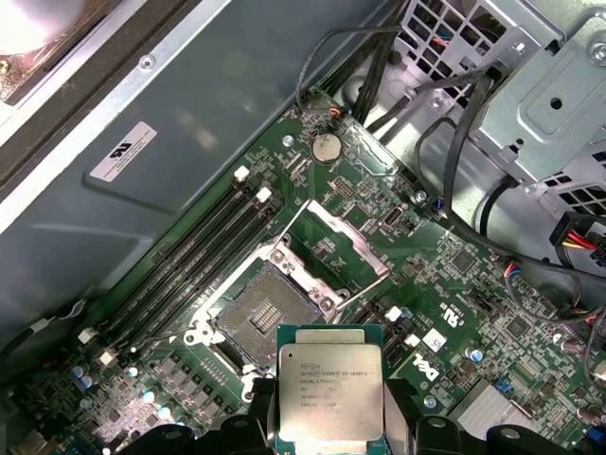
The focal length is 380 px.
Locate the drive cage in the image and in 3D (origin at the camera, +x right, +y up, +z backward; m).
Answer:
(539,105), at (0.116, 0.062, -0.182)

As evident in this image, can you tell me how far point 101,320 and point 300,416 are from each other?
18.0 cm

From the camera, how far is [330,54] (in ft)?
0.839

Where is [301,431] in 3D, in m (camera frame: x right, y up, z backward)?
(-0.001, -0.076, -0.143)

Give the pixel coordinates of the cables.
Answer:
(454, 217)

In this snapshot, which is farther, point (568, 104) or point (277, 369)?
point (568, 104)

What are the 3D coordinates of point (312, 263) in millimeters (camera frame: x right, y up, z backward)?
(7, -21, -260)

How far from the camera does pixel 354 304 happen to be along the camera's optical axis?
25.9cm

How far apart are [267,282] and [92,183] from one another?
0.133 meters

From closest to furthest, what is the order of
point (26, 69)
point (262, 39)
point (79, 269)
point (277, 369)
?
point (277, 369)
point (262, 39)
point (79, 269)
point (26, 69)

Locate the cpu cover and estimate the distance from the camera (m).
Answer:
[368, 258], 0.259 m

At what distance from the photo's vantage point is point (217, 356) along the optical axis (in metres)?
0.252

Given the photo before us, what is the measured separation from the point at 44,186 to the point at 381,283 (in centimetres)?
20.3

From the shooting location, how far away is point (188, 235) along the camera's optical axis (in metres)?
0.261

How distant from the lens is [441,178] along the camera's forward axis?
27.7 cm

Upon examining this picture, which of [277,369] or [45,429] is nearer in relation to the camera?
[277,369]

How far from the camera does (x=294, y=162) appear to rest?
26.5 centimetres

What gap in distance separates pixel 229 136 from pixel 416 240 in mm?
143

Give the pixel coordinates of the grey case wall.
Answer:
[188, 113]

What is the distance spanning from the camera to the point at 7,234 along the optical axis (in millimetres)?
132

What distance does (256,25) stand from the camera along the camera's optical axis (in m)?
0.155
